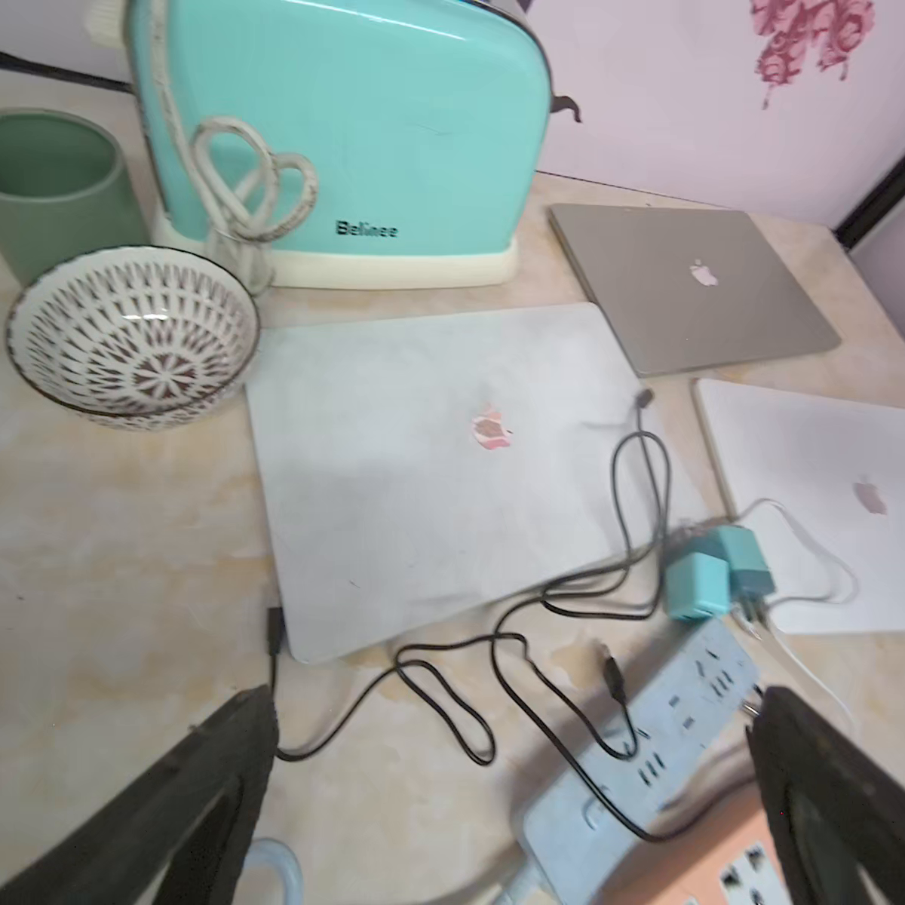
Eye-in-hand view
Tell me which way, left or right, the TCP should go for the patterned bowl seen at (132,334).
left
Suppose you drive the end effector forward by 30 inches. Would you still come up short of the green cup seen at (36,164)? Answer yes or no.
No
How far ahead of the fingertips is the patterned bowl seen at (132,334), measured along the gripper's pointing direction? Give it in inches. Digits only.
9
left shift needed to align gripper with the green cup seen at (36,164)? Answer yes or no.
Yes
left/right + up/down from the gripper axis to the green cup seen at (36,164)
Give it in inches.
12 to the left, then 3 up
